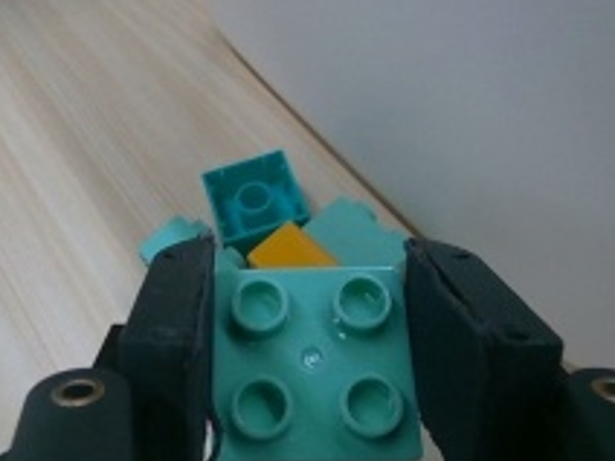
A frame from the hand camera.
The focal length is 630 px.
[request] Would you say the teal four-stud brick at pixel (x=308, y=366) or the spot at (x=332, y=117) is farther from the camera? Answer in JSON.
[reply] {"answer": "spot at (x=332, y=117)"}
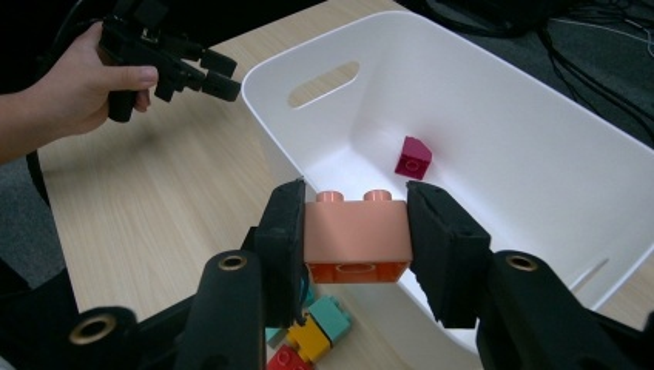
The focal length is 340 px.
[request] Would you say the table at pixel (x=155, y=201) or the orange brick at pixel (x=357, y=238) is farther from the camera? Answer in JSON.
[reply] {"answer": "table"}
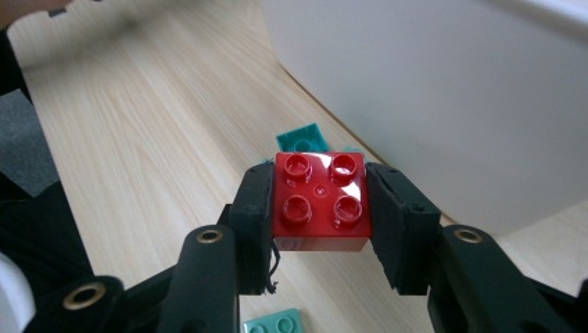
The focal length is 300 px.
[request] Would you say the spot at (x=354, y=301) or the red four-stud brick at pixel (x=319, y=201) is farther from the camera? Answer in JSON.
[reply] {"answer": "spot at (x=354, y=301)"}
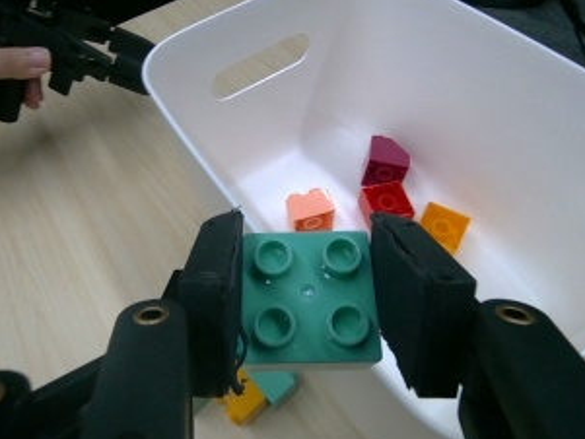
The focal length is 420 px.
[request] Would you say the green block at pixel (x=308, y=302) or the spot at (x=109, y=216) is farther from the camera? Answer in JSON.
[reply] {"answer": "spot at (x=109, y=216)"}
